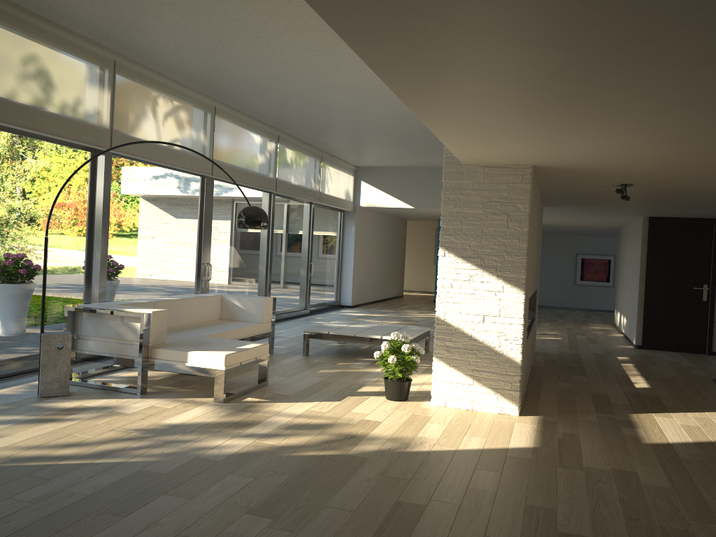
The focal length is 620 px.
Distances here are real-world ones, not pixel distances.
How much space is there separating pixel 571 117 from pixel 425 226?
17150 mm

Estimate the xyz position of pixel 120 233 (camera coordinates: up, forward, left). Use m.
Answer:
(0.28, 6.42, 2.46)

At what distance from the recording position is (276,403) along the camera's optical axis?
4.82 m

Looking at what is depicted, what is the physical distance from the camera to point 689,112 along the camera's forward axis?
294cm

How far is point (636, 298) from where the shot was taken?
932cm

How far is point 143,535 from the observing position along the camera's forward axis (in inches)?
100

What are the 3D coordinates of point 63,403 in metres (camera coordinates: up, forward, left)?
(-1.04, 4.53, 2.15)

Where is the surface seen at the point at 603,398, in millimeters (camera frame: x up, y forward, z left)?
(-1251, 5632, -2226)

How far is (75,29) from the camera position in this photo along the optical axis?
17.9ft

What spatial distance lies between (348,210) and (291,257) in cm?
262

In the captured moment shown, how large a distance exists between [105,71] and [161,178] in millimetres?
1391

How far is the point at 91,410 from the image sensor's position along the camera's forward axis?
4383 millimetres

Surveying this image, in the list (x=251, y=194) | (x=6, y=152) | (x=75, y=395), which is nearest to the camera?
(x=75, y=395)

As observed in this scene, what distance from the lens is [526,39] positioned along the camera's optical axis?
2.09m

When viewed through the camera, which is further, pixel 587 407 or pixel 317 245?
pixel 317 245

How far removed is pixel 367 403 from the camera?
4.97 m

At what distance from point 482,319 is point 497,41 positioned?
10.1 feet

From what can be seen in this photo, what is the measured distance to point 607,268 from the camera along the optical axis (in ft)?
52.5

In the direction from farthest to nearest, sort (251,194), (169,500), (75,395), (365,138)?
(365,138)
(251,194)
(75,395)
(169,500)

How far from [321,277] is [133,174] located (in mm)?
6261

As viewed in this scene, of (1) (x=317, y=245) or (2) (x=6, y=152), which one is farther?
(1) (x=317, y=245)

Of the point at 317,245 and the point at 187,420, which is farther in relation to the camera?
the point at 317,245

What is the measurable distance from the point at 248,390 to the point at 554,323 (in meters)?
8.69
